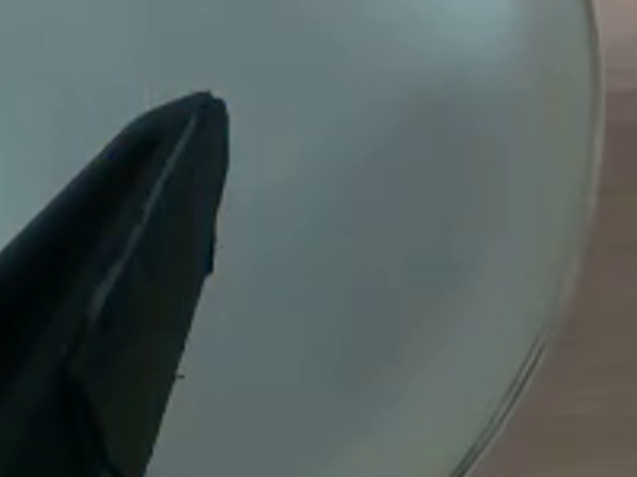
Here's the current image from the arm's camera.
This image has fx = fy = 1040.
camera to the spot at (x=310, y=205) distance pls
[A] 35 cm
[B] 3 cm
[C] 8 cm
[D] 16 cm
[D]

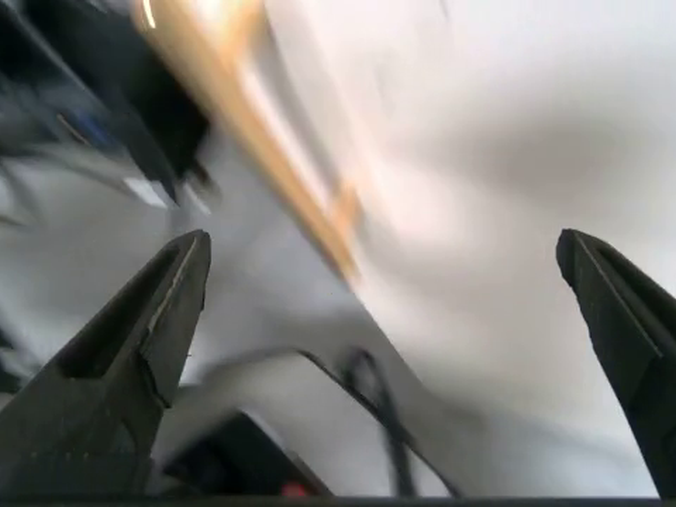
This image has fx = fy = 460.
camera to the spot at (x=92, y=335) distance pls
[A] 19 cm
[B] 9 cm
[B]

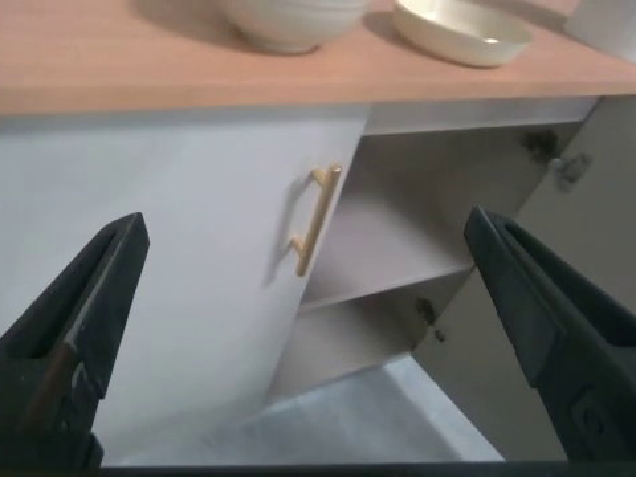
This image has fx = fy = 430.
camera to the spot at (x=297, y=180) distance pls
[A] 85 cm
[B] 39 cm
[B]

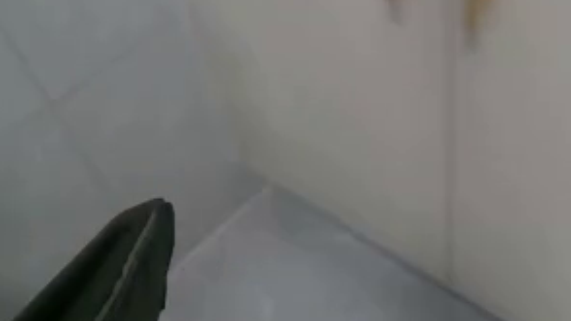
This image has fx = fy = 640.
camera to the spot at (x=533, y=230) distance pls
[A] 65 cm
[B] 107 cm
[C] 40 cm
[A]

